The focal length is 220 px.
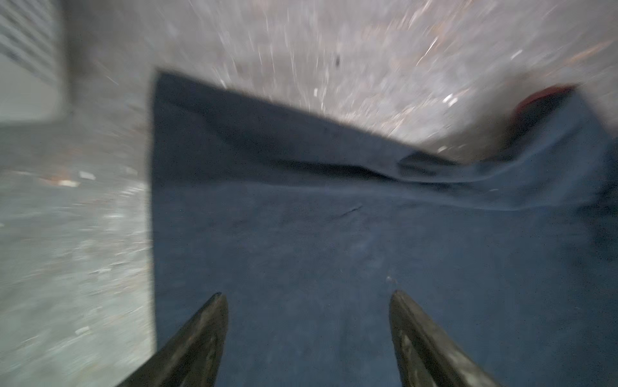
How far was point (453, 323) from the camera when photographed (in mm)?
222

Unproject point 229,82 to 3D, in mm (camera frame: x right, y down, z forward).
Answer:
(-72, -89, 197)

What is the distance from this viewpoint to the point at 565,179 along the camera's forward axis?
0.240 meters

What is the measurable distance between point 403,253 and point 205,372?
191 mm

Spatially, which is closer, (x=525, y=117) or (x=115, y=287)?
(x=115, y=287)

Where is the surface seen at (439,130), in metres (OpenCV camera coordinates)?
(0.140, -0.056, 0.230)

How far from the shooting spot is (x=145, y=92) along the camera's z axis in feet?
0.608

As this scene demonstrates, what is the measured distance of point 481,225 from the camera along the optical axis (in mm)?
231

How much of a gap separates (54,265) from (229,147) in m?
0.159

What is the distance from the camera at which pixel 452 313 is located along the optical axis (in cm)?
22.2

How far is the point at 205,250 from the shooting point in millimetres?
187

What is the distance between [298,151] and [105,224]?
0.169 metres

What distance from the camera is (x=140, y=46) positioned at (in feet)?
0.611

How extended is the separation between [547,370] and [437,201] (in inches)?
8.66

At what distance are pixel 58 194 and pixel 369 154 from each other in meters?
0.266

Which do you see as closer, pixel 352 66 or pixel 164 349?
pixel 164 349

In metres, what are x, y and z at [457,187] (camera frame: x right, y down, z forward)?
(0.157, 0.001, 0.228)

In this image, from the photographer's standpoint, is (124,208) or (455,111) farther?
(455,111)

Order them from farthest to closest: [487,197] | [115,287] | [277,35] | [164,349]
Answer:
[487,197] > [277,35] > [115,287] > [164,349]

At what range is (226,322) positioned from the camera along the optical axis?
93 mm

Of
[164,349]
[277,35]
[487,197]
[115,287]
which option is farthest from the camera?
[487,197]

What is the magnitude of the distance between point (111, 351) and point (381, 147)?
28.6 centimetres

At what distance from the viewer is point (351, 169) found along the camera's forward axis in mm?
211
